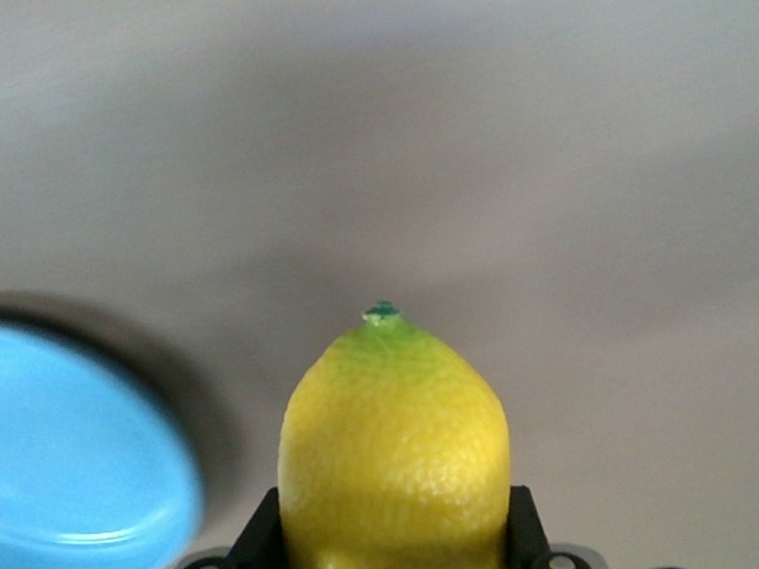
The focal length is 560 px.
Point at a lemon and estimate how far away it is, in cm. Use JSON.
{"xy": [396, 453], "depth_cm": 13.1}
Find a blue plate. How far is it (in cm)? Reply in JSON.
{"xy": [86, 483], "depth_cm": 34.6}
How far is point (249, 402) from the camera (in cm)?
32.6
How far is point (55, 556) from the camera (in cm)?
36.7
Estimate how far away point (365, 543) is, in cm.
13.0
